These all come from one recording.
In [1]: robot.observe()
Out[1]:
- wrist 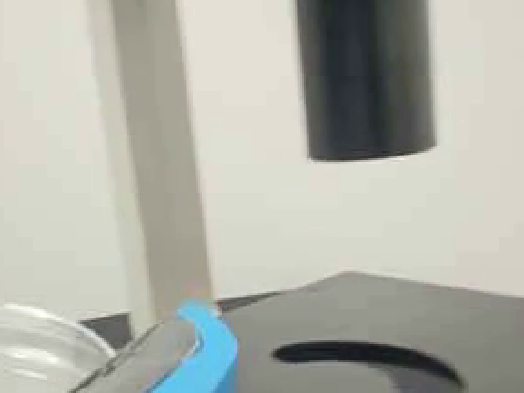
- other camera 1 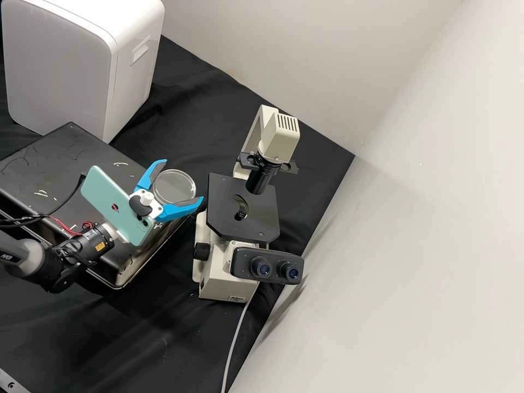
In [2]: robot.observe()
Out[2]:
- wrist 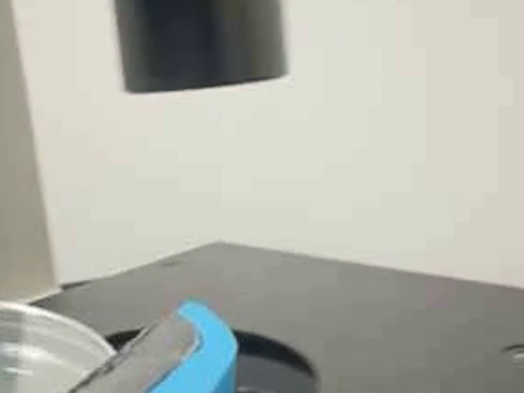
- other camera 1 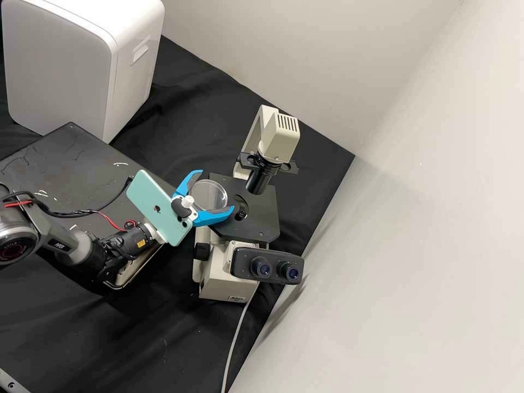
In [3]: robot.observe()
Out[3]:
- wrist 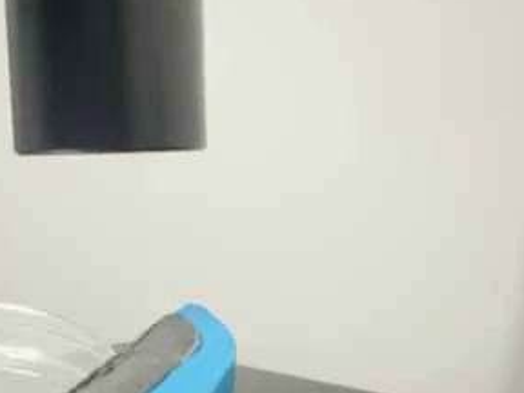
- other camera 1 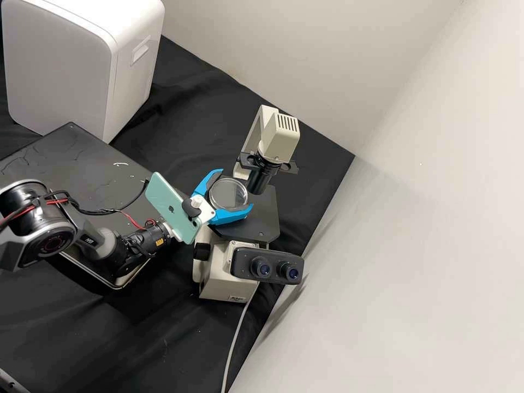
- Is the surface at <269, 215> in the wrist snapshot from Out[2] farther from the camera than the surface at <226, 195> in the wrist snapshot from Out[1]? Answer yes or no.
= no
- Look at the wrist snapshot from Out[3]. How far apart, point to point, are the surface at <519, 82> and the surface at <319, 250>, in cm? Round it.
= 12
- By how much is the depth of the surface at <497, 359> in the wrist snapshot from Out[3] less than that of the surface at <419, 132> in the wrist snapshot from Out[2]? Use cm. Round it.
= 6
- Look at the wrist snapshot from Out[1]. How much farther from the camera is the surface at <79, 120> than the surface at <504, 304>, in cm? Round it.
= 52
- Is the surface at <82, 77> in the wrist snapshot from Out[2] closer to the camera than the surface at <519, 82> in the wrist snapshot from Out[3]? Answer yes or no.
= no
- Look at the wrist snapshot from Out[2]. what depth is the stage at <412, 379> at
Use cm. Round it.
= 20
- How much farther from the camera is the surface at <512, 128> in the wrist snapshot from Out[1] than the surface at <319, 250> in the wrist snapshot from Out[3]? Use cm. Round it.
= 10
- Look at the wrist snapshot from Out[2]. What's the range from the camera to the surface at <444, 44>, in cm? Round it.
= 39
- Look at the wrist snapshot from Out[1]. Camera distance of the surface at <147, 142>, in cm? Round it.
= 37
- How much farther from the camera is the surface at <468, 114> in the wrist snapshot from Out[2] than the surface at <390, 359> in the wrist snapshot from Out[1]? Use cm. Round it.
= 8
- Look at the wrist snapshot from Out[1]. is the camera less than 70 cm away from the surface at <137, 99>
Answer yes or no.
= yes
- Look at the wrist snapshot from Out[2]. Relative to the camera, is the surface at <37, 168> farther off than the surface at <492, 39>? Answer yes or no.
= no
